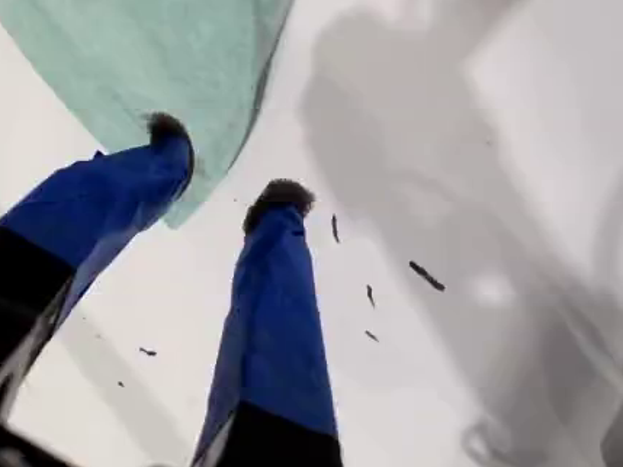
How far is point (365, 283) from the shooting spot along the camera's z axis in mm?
273

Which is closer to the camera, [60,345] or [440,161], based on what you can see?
[440,161]

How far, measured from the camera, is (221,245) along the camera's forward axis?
303 millimetres

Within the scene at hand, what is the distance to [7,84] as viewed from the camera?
1.128 ft

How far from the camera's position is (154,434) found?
0.35 m

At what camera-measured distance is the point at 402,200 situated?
0.845 feet

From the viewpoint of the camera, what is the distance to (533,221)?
238 millimetres

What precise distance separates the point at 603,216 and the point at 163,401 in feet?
0.71

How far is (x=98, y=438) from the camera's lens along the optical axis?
1.233ft

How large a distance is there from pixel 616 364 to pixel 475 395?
4.8cm

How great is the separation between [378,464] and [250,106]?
0.15 meters

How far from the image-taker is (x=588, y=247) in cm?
23.2

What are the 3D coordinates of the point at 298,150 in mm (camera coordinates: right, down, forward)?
(-5, -32, 273)

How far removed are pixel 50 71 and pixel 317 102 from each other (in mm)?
137

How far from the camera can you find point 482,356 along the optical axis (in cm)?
25.7

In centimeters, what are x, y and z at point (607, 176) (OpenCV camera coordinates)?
(8.8, -1.7, 22.4)

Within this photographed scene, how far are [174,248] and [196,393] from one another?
0.07 meters

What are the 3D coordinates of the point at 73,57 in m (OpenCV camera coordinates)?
(-0.106, -0.079, 0.313)

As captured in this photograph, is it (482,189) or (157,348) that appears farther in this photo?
(157,348)

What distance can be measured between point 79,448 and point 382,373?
7.90 inches
